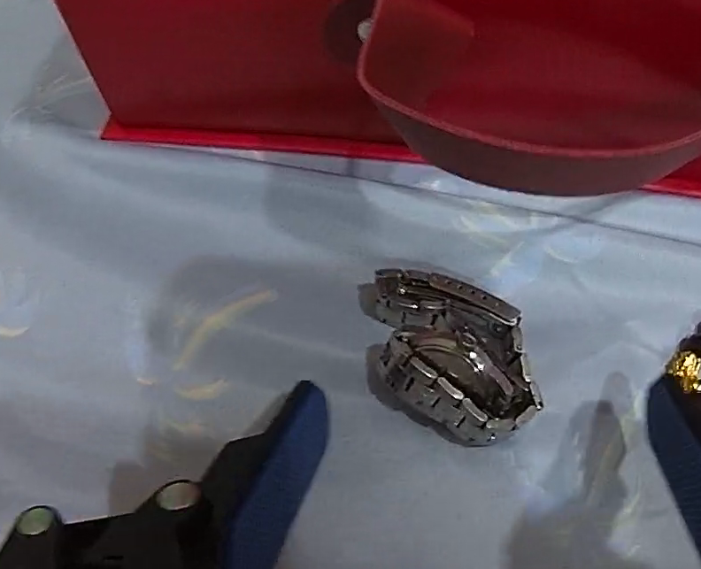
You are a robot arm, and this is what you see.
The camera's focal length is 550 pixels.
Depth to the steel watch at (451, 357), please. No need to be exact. The steel watch at (451, 357) sits about 5 inches away.
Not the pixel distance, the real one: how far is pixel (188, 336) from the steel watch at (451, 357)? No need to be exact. 3 inches or so.
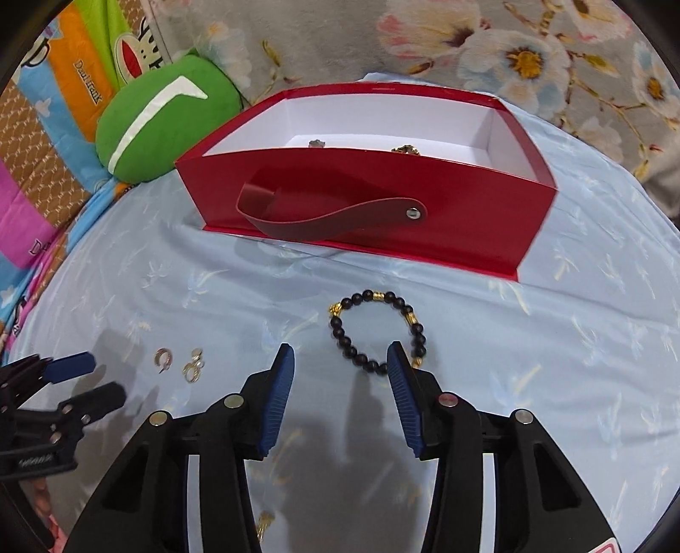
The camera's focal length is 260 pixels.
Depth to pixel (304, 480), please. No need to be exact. Pixel (304, 480) sits about 5 inches away.
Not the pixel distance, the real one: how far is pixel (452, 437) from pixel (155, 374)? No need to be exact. 8 inches or so.
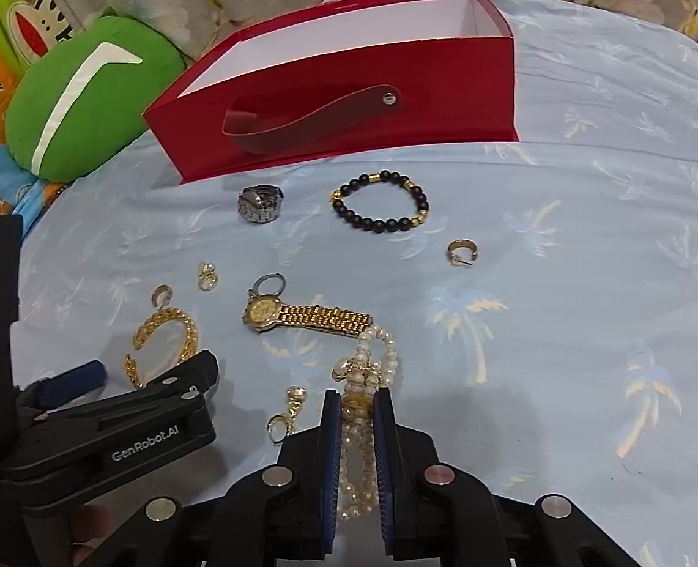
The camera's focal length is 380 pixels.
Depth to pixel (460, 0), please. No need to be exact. Pixel (460, 0) sits about 14 inches away.
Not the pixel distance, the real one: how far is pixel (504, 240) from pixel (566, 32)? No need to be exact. 16 inches or so.
